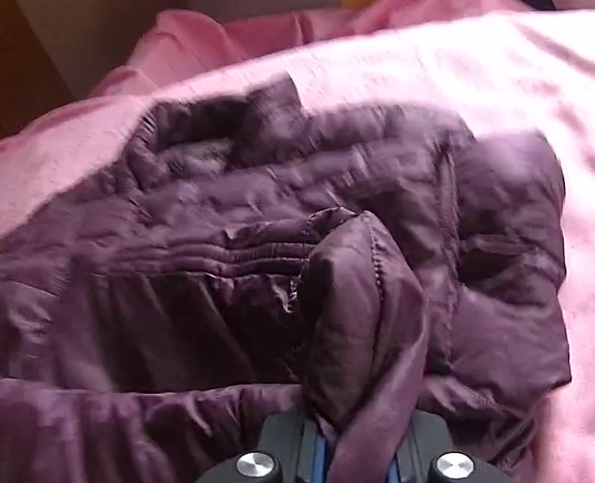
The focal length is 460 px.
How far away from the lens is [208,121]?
0.36 metres

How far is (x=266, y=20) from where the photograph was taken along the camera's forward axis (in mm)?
972

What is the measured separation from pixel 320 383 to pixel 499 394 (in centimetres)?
7.7

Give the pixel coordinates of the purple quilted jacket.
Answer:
(213, 244)

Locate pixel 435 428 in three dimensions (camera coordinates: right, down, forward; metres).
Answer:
(0.029, 0.040, 0.089)

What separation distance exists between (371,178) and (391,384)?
0.14m

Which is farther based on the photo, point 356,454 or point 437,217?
point 437,217

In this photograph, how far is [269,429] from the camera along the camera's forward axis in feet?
0.30

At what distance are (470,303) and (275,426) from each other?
0.339ft

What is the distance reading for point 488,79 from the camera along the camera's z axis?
1.138 ft

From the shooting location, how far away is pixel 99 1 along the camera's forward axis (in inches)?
50.64

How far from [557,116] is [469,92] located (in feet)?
0.26

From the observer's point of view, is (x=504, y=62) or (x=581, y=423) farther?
(x=504, y=62)

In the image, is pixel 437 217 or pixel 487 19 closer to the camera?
pixel 437 217

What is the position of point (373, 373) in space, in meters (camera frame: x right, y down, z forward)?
(0.017, 0.030, 0.100)

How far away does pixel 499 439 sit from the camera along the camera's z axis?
0.447 feet

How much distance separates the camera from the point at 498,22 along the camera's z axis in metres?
0.41

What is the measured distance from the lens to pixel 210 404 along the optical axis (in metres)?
0.13
